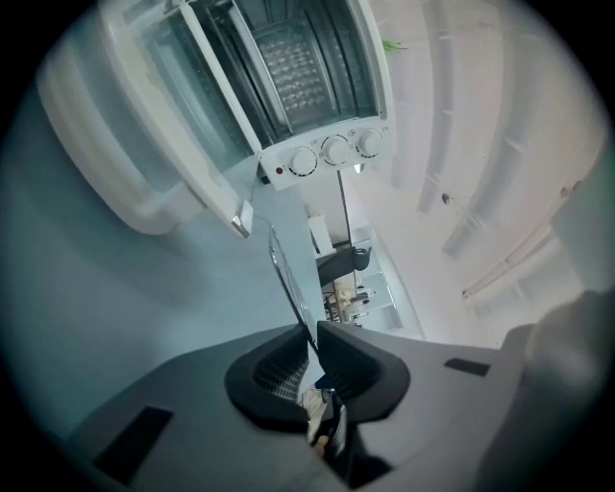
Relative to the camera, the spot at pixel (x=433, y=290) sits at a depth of 2.567 m.
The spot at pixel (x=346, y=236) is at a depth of 1.174 m.
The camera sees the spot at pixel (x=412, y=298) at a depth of 2.711 m.
